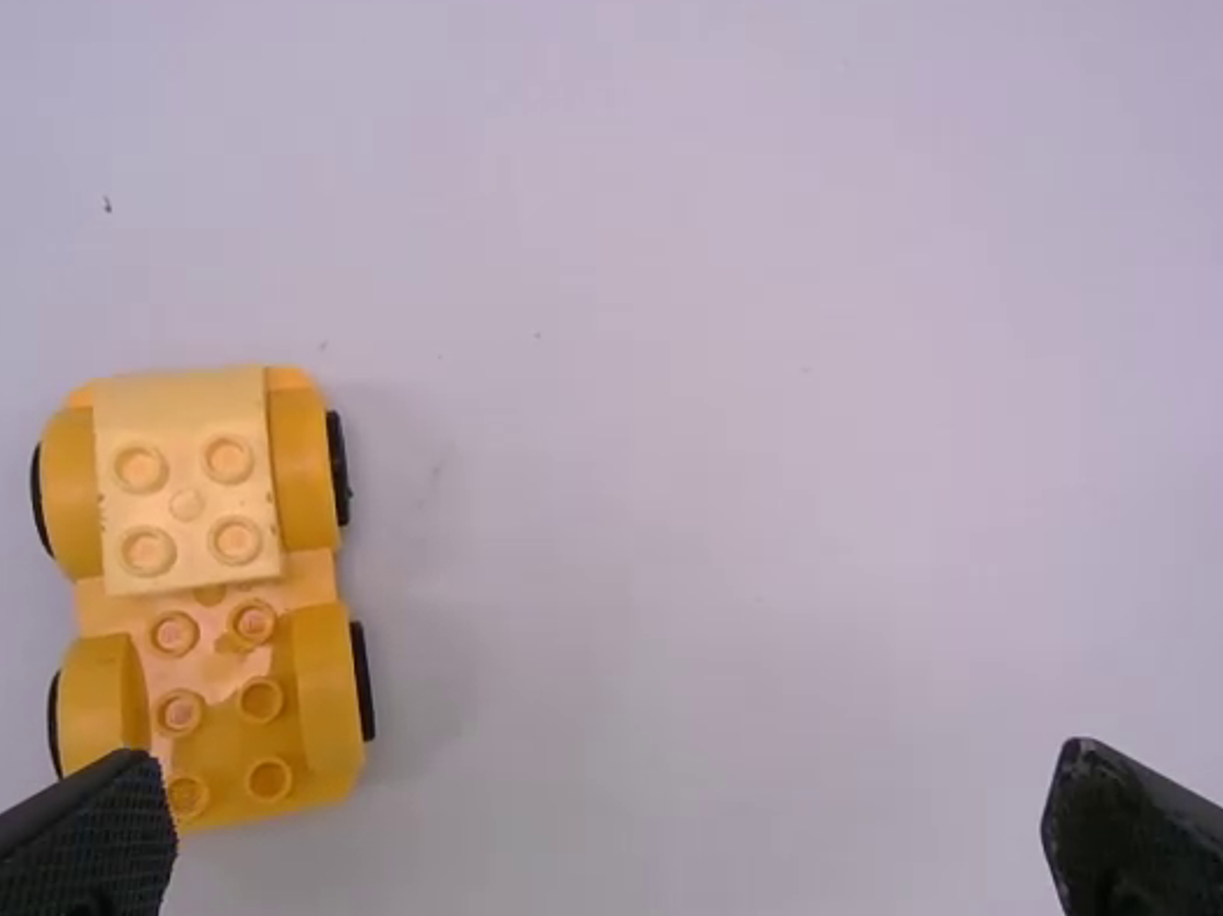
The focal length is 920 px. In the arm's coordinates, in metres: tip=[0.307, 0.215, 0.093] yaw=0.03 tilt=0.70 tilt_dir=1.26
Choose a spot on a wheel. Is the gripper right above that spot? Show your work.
Wheel: at (334, 423)
Spot straight below the gripper: (463, 718)
Error right in the image ≈ -0.032 m
Error up in the image ≈ 0.066 m
Image right, in the arm's axes = (cos(yaw), sin(yaw)) = (cos(0.03), sin(0.03)) = (1.000, 0.030)
Image up, in the arm's axes = (-sin(yaw), cos(yaw)) = (-0.030, 1.000)
Move = error right · image right + error up · image up = -0.032 · (1.000, 0.030) + 0.066 · (-0.030, 1.000) = (-0.034, 0.065) m
Target = tip + move = (0.307, 0.215) + (-0.034, 0.065) = (0.273, 0.280) m
Length of the move = √((-0.034)² + 0.065²) = 0.073 m
Lined up (within 0.02 m)? 0.073 ≥ 0.02, so no
